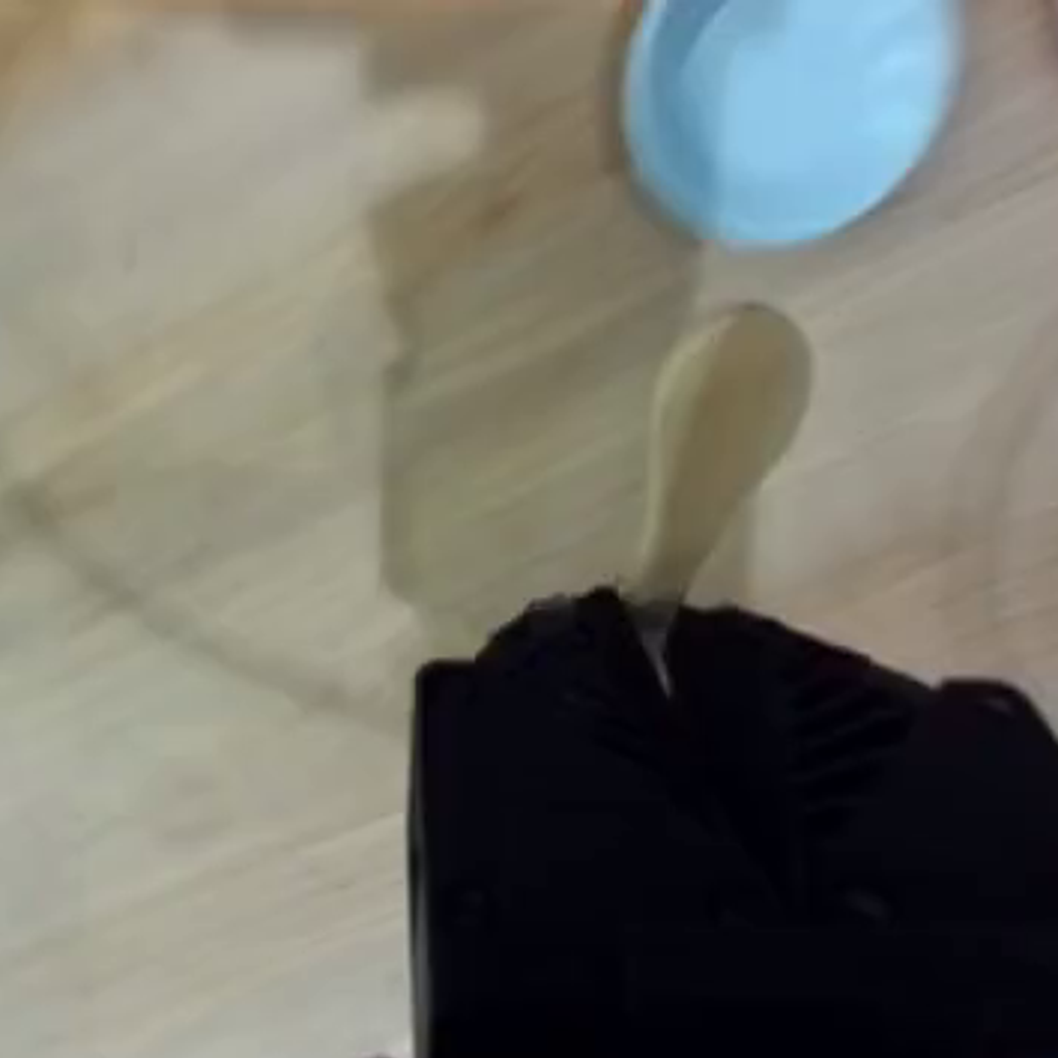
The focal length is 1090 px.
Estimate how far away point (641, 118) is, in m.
0.28
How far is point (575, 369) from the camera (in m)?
0.31
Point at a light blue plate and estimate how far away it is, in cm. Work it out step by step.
Position in the image: (784, 91)
Endpoints: (626, 124), (942, 124)
Span in the image = 942 - 626 = 316 px
Physical span ≈ 7.9 cm
Depth = focal length × physical span / span in the image = 1090 × 7.9 / 316 = 27.2 cm
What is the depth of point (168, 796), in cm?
35.4
